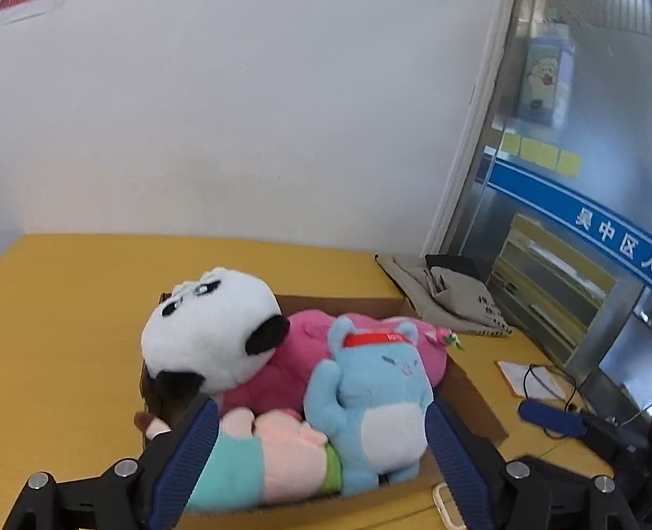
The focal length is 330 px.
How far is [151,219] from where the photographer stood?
742 mm

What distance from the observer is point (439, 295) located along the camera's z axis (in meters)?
0.750

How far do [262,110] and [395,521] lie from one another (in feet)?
2.679

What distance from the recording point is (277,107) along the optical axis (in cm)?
72.1

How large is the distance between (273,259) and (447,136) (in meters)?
0.627

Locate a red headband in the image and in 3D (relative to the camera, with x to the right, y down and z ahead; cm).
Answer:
(373,339), at (5.0, 7.8, 33.7)

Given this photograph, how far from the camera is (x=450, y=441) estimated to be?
85 mm

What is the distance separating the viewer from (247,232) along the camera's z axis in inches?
33.52

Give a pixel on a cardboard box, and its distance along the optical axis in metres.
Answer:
(297, 512), 0.227 metres

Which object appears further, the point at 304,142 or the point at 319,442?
the point at 304,142

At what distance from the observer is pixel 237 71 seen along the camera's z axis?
64.7 cm

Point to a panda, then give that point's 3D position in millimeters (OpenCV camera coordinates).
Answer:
(211,336), at (-103, 62, 279)

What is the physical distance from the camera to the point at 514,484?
0.061 meters

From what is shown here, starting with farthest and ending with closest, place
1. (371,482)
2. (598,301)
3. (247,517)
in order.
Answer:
1. (598,301)
2. (371,482)
3. (247,517)

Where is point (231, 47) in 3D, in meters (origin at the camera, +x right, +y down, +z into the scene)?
(-0.207, -0.502, 0.614)

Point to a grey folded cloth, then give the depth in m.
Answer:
[448, 293], 0.760 m

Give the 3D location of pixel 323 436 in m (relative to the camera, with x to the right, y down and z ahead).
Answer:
(-0.002, 0.164, 0.289)

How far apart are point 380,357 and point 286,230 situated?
618 millimetres

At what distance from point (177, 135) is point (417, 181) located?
2.202 ft

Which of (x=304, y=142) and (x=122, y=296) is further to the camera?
(x=304, y=142)

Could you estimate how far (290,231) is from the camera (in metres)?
0.892

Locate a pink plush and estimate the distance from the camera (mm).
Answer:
(303, 358), 390 mm
